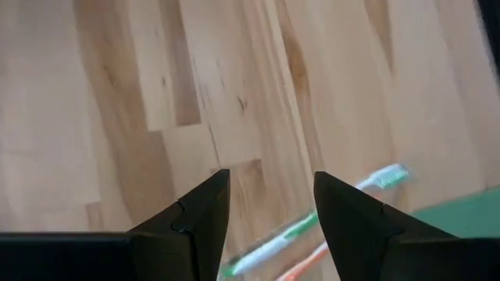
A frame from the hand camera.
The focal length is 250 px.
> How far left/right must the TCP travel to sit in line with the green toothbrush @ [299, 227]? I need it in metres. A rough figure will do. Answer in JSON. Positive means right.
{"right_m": 0.03}
